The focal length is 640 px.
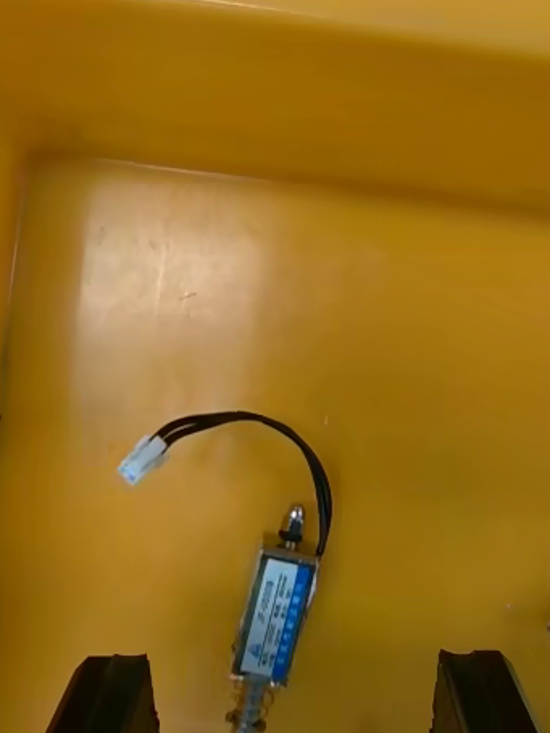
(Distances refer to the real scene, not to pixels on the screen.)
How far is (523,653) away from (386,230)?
112 mm

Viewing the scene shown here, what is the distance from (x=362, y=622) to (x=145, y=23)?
13.7cm

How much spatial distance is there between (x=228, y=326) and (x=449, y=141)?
0.218 feet

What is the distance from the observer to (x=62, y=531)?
0.158m

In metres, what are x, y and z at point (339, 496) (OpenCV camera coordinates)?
(0.016, 0.032, 0.157)

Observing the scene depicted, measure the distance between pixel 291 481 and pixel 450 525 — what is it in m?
0.041

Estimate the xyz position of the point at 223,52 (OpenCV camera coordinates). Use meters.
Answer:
(-0.009, -0.053, 0.107)

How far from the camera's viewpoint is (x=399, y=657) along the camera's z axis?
0.513 feet

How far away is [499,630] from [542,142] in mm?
115

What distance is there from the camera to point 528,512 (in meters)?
0.156

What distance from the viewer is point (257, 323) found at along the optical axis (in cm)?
15.8

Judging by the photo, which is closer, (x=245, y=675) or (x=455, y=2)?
(x=455, y=2)

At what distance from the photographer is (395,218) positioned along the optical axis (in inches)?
6.20

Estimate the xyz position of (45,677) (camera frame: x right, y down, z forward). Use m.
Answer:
(-0.057, 0.077, 0.158)

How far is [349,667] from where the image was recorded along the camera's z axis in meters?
0.157

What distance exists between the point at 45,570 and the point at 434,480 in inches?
3.90

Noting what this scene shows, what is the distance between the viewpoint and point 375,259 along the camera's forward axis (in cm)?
15.7

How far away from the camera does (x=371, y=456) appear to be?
0.157 meters

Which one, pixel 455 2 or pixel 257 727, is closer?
pixel 455 2

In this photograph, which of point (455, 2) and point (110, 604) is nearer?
point (455, 2)

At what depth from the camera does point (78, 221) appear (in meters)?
0.158
